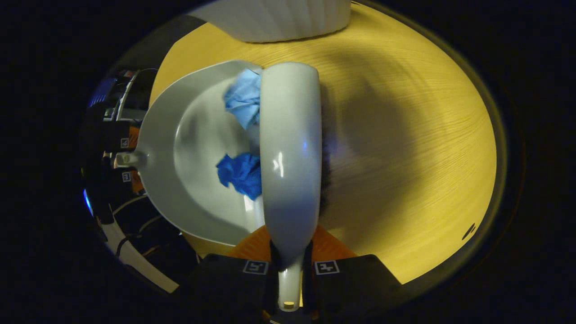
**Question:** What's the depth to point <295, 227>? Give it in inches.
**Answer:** 3.6 in

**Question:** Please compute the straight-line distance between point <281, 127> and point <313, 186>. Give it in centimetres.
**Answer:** 4.3 cm

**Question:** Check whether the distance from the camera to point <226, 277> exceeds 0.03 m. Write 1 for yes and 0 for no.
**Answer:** 1

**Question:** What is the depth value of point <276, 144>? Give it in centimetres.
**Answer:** 8.1 cm

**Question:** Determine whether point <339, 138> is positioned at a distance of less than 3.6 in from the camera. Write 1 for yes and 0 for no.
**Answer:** 0

